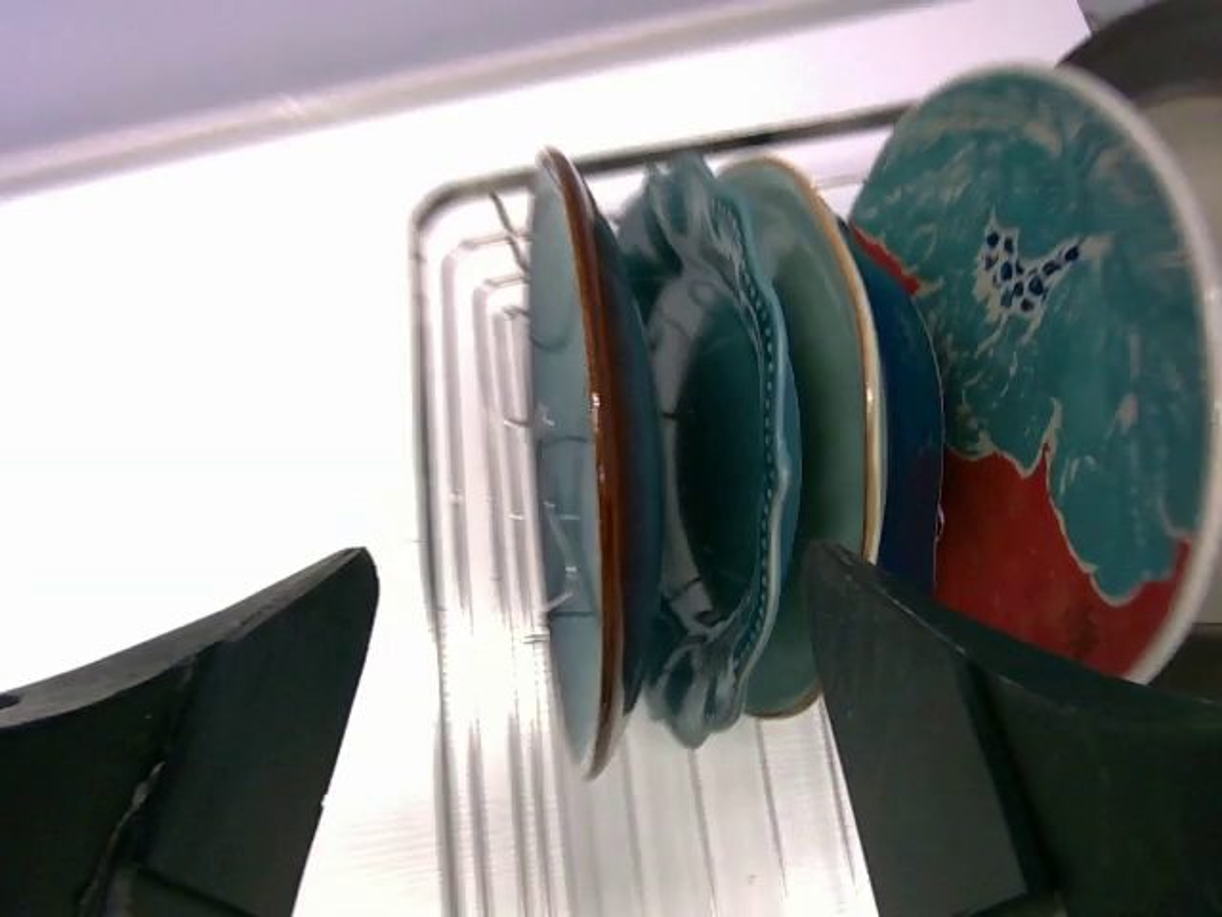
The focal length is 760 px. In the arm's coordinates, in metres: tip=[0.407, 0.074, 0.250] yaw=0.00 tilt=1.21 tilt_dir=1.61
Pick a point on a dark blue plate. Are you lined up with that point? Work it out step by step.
Dark blue plate: at (913, 440)
Going straight down, the gripper lands at: (610, 592)
Error right in the image ≈ 0.092 m
Error up in the image ≈ 0.056 m
Image right, in the arm's axes = (cos(yaw), sin(yaw)) = (cos(0.00), sin(0.00)) = (1.000, 0.000)
Image up, in the arm's axes = (-sin(yaw), cos(yaw)) = (0.000, 1.000)
Move = error right * image right + error up * image up = 0.092 * (1.000, 0.000) + 0.056 * (0.000, 1.000) = (0.092, 0.056) m
Goal = tip + move = (0.407, 0.074) + (0.092, 0.056) = (0.499, 0.130) m
Distance to move = sqrt(0.092^2 + 0.056^2) = 0.108 m
Lined up (within 0.02 m)? 0.108 >= 0.02, so no
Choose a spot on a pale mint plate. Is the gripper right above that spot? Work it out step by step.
Pale mint plate: at (825, 383)
Going straight down, the gripper lands at: (610, 592)
Error right in the image ≈ 0.059 m
Error up in the image ≈ 0.060 m
Image right, in the arm's axes = (cos(yaw), sin(yaw)) = (cos(0.00), sin(0.00)) = (1.000, 0.000)
Image up, in the arm's axes = (-sin(yaw), cos(yaw)) = (0.000, 1.000)
Move = error right * image right + error up * image up = 0.059 * (1.000, 0.000) + 0.060 * (0.000, 1.000) = (0.059, 0.060) m
Goal = tip + move = (0.407, 0.074) + (0.059, 0.060) = (0.466, 0.134) m
Distance to move = sqrt(0.059^2 + 0.060^2) = 0.084 m
Lined up (within 0.02 m)? 0.084 >= 0.02, so no
